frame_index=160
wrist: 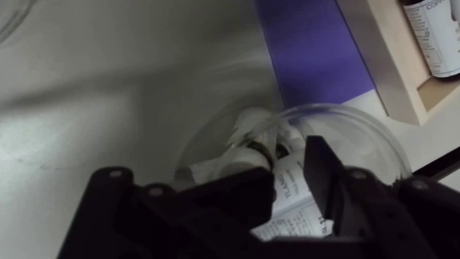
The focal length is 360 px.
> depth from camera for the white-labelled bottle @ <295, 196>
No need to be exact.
approximately 164 mm
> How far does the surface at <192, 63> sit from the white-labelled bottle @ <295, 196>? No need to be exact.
approximately 92 mm
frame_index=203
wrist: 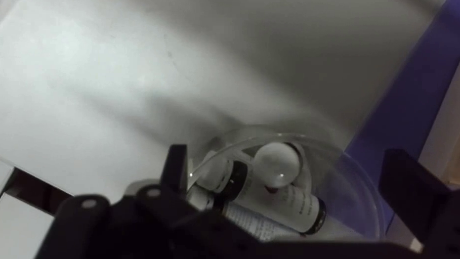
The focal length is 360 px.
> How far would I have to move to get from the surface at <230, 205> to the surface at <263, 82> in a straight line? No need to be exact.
approximately 87 mm
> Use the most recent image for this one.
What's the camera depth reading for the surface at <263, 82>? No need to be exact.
approximately 245 mm
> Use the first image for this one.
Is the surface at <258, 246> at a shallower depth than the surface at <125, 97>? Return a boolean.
true
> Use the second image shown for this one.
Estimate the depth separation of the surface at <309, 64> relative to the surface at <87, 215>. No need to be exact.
approximately 145 mm
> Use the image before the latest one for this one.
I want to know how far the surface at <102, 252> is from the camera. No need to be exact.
approximately 88 mm
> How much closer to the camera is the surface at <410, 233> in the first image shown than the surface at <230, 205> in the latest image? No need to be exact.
118 mm
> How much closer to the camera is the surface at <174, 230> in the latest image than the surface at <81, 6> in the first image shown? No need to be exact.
82 mm
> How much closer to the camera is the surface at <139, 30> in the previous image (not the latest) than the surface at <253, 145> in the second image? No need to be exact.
61 mm
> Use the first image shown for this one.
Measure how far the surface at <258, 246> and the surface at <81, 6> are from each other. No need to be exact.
approximately 150 mm
